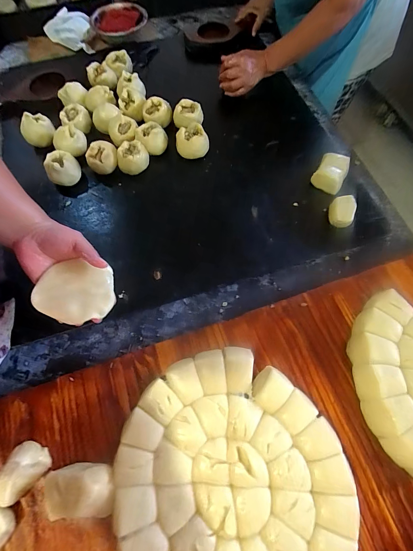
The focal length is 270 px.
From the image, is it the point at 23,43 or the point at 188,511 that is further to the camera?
the point at 23,43

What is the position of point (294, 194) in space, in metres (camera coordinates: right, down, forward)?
(0.217, -0.200, 0.663)

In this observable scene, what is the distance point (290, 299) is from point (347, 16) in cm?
75.4

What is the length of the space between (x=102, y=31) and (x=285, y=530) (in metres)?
1.285

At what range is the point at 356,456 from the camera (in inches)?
15.88

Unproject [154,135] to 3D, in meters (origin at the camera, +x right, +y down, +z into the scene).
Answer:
(-0.125, -0.338, 0.654)

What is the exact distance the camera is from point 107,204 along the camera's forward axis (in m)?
0.648

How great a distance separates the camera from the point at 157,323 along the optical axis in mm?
541

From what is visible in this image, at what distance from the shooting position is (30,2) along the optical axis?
988 millimetres

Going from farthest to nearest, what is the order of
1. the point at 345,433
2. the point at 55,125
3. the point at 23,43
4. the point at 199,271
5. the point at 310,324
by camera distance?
the point at 23,43 → the point at 55,125 → the point at 199,271 → the point at 310,324 → the point at 345,433

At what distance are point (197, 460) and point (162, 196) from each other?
1.760 ft

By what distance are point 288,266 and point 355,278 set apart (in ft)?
0.429

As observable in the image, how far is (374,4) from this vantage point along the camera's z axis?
2.359 ft

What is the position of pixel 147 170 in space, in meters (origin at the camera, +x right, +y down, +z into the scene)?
(-0.149, -0.263, 0.677)

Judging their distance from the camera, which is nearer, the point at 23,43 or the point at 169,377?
the point at 169,377

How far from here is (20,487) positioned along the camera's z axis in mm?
372

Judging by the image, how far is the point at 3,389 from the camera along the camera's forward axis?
19.45 inches

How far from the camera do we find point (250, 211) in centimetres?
63.2

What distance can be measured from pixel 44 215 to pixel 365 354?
1.754 ft

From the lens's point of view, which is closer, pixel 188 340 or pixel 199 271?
pixel 188 340

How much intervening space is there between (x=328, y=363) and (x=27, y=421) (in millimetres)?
497

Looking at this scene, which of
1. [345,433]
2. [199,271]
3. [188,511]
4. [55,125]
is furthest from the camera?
[55,125]

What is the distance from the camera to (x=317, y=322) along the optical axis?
49.4 centimetres
